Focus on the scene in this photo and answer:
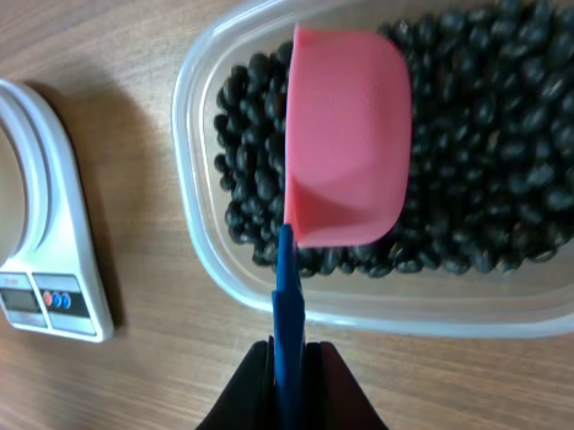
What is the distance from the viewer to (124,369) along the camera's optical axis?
0.34m

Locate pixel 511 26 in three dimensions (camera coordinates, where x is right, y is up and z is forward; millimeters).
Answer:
(72, 60, 124)

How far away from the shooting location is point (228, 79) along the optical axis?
0.529ft

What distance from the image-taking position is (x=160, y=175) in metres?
0.28

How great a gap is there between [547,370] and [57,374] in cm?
42.9

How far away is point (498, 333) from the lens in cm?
18.2

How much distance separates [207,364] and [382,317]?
0.487 feet

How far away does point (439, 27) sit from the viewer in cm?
13.1

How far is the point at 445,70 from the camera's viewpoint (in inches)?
5.17

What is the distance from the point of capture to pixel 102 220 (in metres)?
0.32

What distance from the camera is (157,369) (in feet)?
1.06

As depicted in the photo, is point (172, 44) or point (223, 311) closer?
point (172, 44)

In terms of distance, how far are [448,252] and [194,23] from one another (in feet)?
0.65

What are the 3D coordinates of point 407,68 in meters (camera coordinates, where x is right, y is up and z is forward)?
(0.041, 0.050, 0.135)

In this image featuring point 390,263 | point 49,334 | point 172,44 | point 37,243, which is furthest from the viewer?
point 49,334

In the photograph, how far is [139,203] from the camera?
0.29 m

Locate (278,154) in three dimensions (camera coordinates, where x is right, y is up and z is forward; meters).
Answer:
(-0.003, 0.024, 0.157)

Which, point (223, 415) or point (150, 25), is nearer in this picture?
point (223, 415)

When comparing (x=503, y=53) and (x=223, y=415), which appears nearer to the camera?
(x=223, y=415)

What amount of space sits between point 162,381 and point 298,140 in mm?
271

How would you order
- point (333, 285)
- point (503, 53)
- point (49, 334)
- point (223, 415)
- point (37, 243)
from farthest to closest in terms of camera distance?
point (49, 334) > point (37, 243) > point (333, 285) > point (503, 53) > point (223, 415)

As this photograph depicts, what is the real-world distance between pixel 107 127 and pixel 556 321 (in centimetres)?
30.0

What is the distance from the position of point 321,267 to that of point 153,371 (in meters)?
0.23
